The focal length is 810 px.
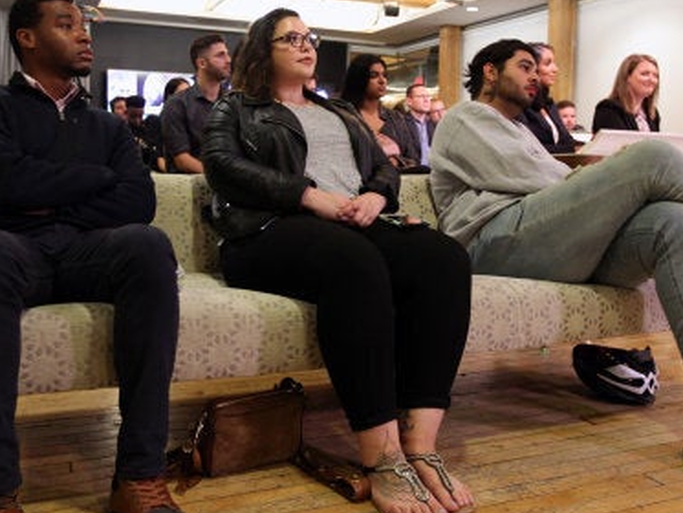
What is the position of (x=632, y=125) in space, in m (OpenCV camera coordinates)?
(1.35, -0.61, 3.72)

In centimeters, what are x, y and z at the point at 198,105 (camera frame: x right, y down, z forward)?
(-67, -71, 379)

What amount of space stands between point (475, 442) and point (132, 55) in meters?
11.1

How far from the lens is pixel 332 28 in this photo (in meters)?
12.6

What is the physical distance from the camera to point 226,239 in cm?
197

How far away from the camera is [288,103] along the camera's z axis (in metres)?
2.12

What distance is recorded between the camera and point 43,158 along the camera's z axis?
1774 millimetres

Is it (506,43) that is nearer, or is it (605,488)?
(605,488)

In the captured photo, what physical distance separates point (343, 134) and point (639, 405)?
3.77 feet

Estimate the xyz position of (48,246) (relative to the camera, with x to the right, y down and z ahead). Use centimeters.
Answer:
(-59, -2, 166)

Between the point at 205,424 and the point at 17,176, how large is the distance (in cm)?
65

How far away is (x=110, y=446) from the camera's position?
1.99 m

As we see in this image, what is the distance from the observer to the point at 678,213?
1.88 m

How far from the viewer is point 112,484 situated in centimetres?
164

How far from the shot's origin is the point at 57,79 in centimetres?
184

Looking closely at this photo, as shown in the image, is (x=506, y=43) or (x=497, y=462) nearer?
(x=497, y=462)

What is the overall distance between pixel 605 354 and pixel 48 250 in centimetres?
158

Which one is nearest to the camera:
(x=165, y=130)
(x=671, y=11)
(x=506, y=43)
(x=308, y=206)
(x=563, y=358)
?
(x=308, y=206)

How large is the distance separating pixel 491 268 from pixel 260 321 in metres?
0.73

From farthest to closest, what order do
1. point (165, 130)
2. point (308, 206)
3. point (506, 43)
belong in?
1. point (165, 130)
2. point (506, 43)
3. point (308, 206)

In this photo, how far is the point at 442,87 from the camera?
39.8 feet

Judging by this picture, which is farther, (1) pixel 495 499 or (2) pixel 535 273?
(2) pixel 535 273

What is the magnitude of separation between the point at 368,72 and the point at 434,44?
941cm
